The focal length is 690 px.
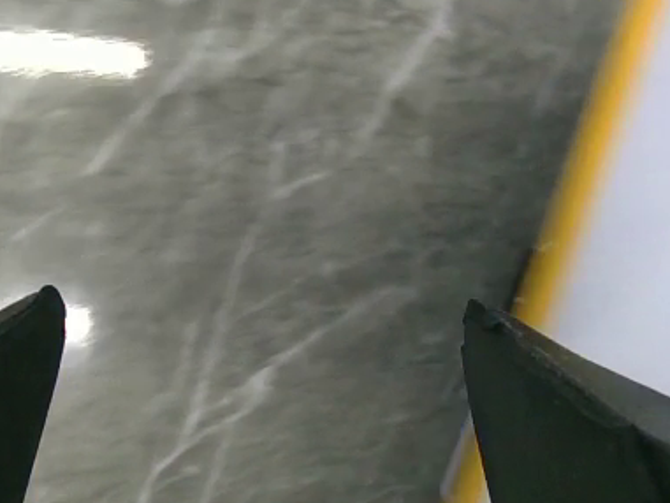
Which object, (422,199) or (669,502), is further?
(422,199)

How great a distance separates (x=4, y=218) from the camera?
0.963 ft

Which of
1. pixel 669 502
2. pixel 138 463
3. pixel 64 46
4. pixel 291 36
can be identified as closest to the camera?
pixel 669 502

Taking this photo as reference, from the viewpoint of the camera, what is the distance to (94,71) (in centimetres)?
29.0

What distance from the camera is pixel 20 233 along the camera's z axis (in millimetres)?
297

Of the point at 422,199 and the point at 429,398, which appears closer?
the point at 422,199

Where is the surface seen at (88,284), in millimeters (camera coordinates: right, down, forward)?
(-113, 15, 309)

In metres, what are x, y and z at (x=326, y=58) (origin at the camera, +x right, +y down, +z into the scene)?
(-0.004, -0.089, 0.316)

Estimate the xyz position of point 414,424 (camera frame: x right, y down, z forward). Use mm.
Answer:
(41, 91, 370)

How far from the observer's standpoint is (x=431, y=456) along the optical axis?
37.7cm

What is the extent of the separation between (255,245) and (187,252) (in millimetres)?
32

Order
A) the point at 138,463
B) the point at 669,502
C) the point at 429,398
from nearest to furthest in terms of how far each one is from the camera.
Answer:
1. the point at 669,502
2. the point at 138,463
3. the point at 429,398

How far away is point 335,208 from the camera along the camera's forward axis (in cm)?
33.2

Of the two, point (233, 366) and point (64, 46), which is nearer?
point (64, 46)

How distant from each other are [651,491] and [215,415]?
28.7 centimetres

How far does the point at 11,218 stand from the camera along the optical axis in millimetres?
294

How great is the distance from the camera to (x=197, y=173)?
312 mm

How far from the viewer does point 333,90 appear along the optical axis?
12.59 inches

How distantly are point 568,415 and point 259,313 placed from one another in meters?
0.249

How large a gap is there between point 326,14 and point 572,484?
260 mm

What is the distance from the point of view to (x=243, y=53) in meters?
0.305

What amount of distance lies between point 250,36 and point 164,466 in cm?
21.2

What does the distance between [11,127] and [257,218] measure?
0.116 meters
